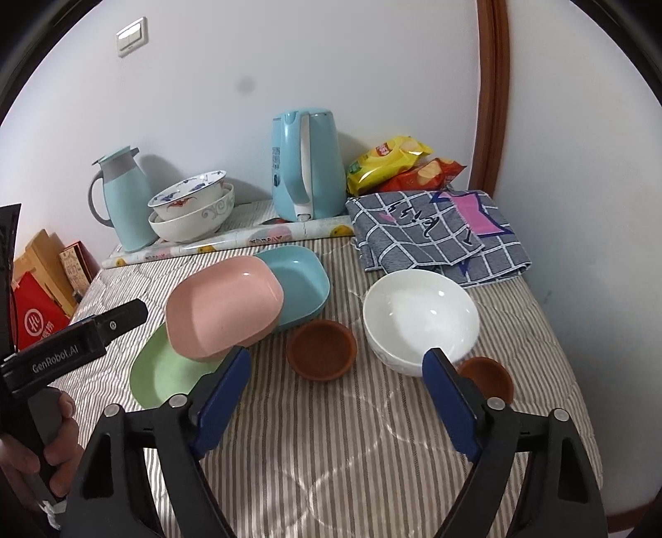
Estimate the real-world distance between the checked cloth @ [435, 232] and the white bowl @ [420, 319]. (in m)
approx. 0.159 meters

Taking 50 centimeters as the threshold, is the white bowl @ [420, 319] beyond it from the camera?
no

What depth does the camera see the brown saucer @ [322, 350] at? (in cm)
approx. 27.4 centimeters

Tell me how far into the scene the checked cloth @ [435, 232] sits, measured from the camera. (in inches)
approx. 14.5 inches

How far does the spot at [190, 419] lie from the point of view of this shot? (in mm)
approx. 64 millimeters

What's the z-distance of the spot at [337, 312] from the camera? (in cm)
approx. 32.2 centimeters

